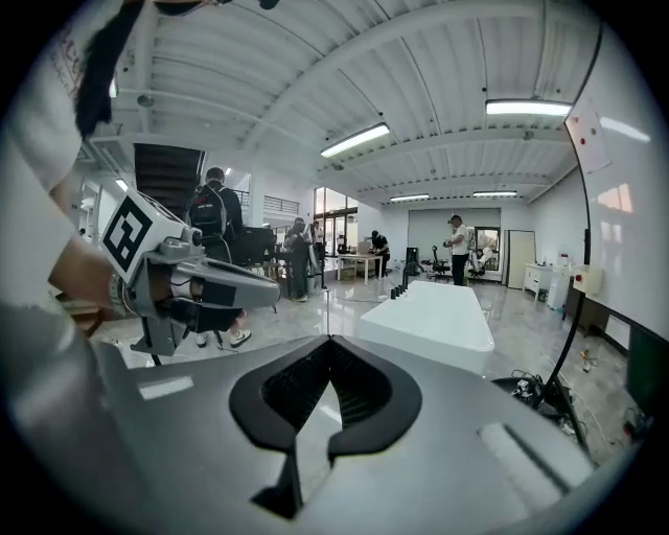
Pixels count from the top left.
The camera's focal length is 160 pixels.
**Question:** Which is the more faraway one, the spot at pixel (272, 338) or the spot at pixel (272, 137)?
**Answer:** spot at pixel (272, 137)

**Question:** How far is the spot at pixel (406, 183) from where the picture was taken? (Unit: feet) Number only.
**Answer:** 12.7

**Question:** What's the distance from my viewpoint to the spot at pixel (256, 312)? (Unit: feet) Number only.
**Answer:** 6.8

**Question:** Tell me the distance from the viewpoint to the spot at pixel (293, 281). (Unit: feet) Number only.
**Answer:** 8.9

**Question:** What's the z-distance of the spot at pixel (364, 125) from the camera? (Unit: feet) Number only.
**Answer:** 6.1

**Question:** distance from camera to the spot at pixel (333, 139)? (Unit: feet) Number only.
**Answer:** 7.3

